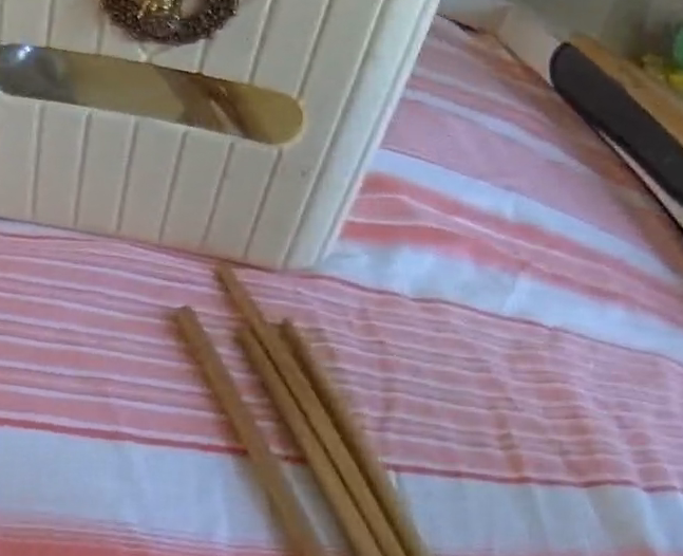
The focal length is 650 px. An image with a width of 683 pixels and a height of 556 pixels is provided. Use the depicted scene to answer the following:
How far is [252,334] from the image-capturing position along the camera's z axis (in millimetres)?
204

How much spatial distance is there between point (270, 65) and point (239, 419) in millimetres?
103

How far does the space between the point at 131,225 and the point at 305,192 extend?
6.0 centimetres

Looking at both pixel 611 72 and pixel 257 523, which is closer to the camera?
pixel 257 523

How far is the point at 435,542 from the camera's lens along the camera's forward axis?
17.5 centimetres

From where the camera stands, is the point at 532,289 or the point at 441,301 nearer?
the point at 441,301

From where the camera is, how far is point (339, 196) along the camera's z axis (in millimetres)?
223

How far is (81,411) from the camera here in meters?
0.158

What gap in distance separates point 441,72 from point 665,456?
1.186ft

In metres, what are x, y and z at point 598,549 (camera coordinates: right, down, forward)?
(0.094, 0.085, 0.201)

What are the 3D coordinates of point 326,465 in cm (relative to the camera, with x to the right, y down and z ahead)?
(-0.3, 5.1, 17.5)

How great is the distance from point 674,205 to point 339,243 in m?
0.373

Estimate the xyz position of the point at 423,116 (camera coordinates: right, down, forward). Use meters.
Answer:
(0.056, -0.103, 0.409)

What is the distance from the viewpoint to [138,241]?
0.720 feet

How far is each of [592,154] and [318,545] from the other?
49.0 centimetres

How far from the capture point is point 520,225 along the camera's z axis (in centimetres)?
35.0

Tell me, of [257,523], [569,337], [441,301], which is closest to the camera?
[257,523]

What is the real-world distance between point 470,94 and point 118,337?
1.295 feet

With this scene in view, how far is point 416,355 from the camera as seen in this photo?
23.1cm

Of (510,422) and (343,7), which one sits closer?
(343,7)

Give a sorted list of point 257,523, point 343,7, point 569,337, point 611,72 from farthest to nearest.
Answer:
point 611,72, point 569,337, point 343,7, point 257,523

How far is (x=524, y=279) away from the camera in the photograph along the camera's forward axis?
0.306 m

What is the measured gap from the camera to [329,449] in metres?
0.179
